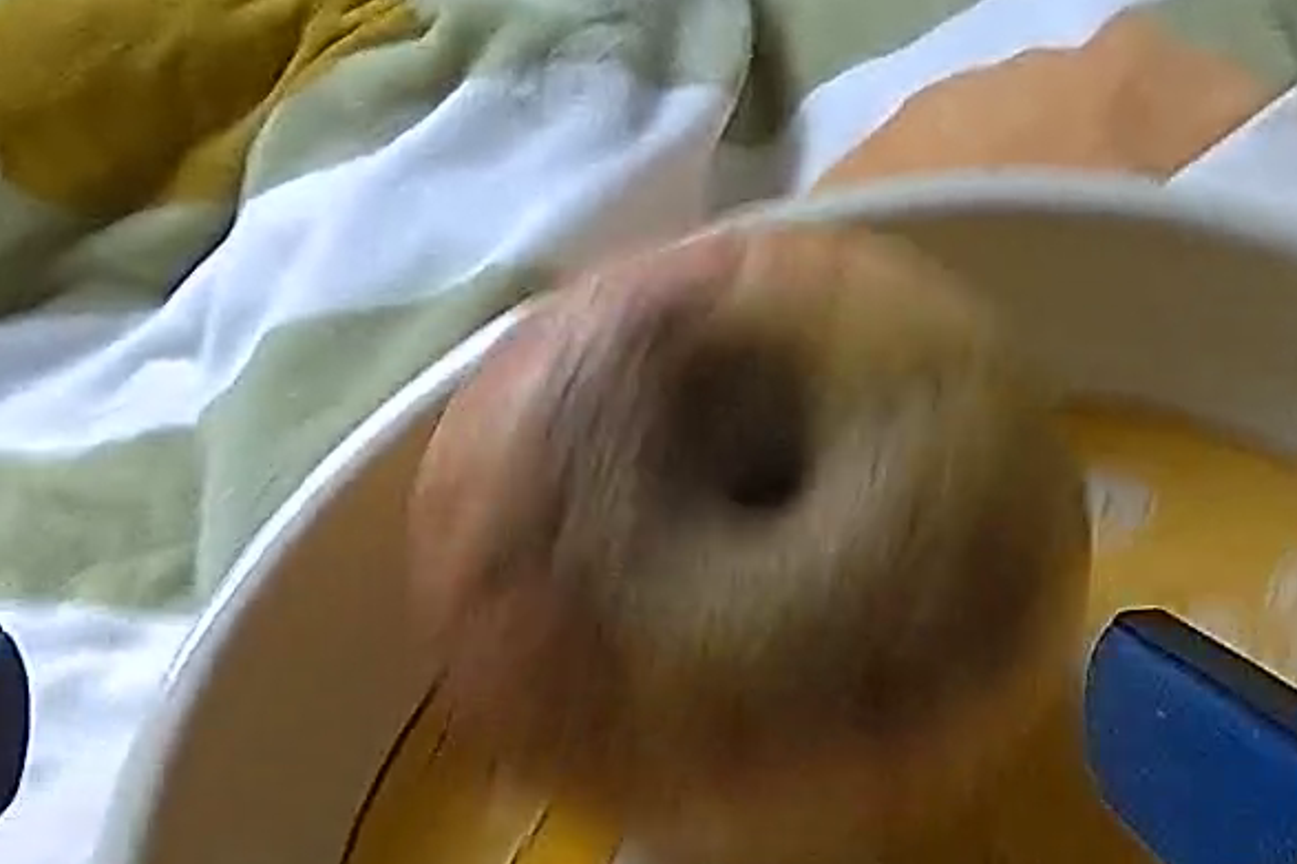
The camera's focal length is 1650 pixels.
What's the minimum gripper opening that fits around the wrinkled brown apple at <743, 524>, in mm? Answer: 66 mm
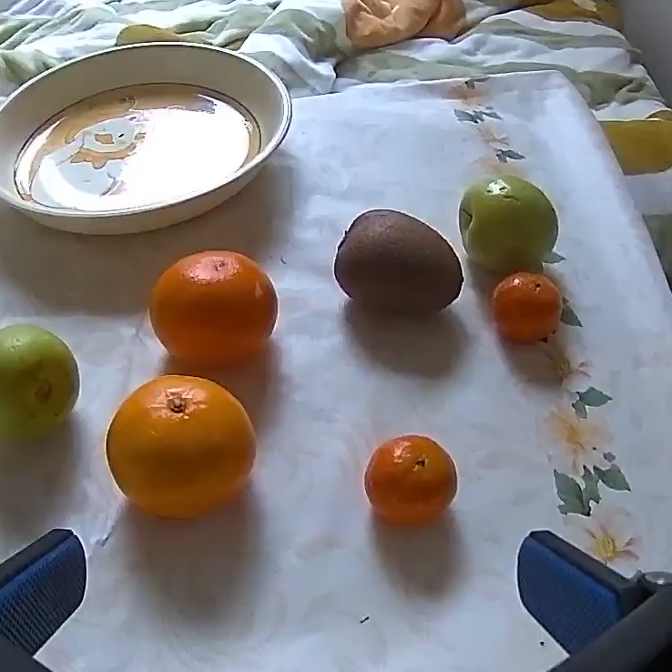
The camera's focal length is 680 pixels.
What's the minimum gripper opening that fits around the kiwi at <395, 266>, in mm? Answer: 63 mm
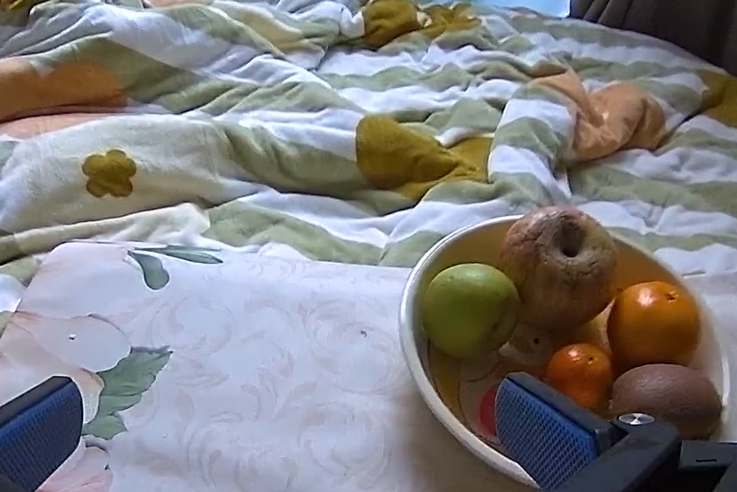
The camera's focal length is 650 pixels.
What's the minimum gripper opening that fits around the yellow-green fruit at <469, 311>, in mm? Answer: 53 mm
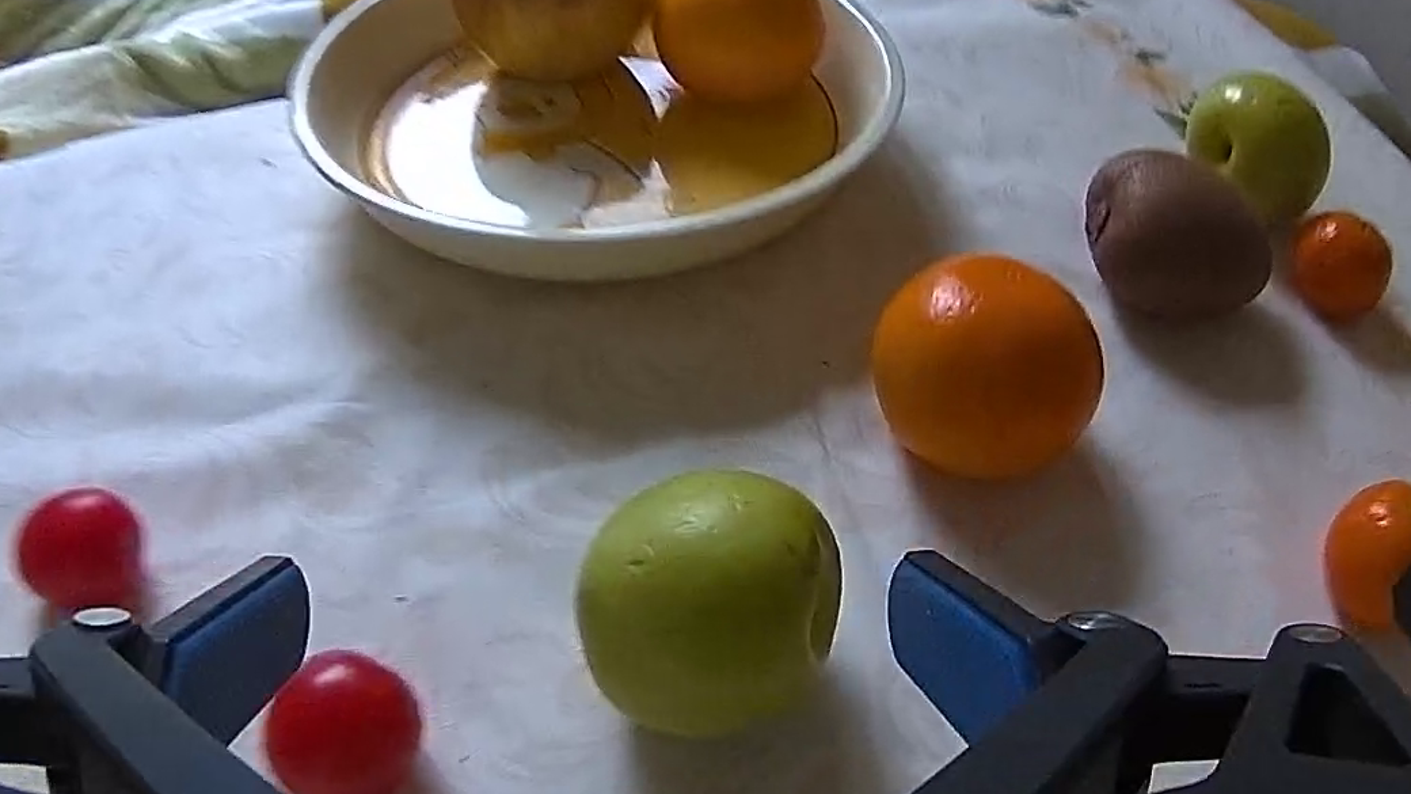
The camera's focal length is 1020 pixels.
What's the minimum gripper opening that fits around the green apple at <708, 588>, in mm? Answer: 48 mm
